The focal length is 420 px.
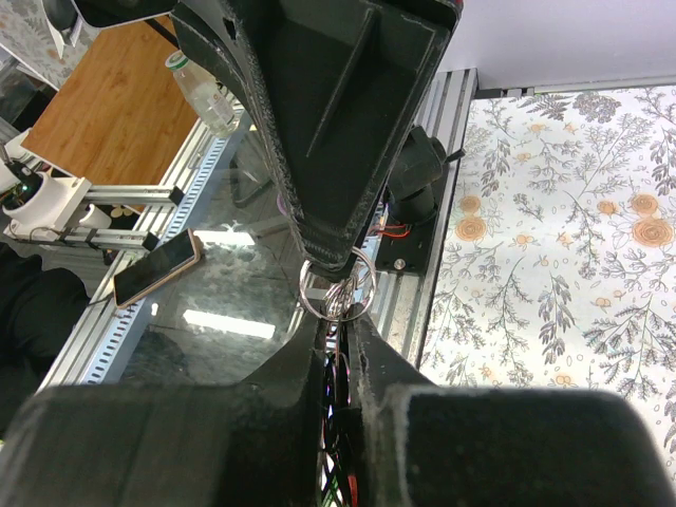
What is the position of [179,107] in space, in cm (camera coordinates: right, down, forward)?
(-72.8, -67.7, 183.9)

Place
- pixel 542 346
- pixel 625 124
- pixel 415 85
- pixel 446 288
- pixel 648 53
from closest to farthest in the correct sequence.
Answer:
pixel 415 85 → pixel 542 346 → pixel 446 288 → pixel 625 124 → pixel 648 53

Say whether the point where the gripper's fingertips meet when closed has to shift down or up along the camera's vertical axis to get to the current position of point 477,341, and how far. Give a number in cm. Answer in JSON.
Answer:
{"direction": "down", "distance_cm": 7.7}

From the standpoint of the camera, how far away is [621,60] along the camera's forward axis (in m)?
0.617

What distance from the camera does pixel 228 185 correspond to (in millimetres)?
774

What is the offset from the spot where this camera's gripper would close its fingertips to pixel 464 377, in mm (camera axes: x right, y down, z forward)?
(136, 114, 307)

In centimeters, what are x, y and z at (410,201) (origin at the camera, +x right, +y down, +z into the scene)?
(8.7, -7.2, 52.4)

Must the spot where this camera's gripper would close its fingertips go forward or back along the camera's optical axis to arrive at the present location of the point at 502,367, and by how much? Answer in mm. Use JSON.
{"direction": "forward", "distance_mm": 300}

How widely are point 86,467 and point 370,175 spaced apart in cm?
10.5

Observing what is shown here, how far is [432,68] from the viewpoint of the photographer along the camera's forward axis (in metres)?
0.123

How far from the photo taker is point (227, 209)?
739 mm

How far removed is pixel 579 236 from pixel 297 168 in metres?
0.478

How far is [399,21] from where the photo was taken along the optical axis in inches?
4.80

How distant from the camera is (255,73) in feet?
0.405

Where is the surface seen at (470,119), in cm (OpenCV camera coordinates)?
(20.3, -21.8, 64.8)

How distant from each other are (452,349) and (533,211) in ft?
0.691

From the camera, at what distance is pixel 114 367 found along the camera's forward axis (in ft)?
2.082

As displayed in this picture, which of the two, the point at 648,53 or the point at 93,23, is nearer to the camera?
the point at 93,23

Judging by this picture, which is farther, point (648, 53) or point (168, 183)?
point (168, 183)

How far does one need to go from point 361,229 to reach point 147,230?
75.3cm

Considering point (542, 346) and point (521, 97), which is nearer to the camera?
point (542, 346)

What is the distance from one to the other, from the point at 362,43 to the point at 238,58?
40 mm

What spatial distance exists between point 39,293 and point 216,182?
1.487 feet

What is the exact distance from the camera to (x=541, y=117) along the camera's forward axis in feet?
1.981

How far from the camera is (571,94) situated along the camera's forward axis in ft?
1.998

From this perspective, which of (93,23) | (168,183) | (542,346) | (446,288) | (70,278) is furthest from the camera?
(70,278)

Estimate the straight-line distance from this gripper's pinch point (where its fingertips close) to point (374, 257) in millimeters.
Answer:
426
